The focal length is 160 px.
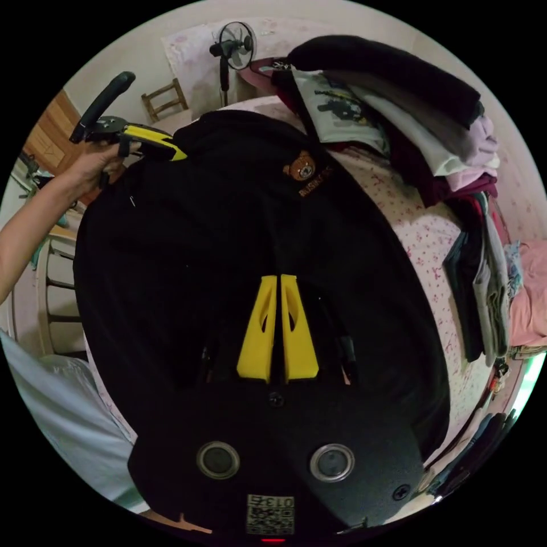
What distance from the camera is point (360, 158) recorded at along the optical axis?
0.232 metres

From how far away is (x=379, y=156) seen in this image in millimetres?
230

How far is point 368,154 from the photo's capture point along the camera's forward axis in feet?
0.760

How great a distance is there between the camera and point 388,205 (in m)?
0.216
